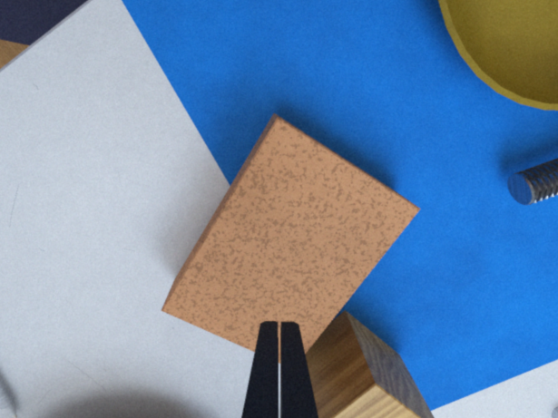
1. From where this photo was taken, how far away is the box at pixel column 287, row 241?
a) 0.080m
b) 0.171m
b
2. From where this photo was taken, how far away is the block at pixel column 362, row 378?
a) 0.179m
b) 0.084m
a
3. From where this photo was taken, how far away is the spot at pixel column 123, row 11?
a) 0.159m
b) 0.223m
a
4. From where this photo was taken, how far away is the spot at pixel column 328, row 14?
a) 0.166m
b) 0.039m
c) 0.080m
a
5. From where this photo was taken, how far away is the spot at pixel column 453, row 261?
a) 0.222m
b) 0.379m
a
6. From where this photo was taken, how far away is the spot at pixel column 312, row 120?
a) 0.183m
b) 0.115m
a
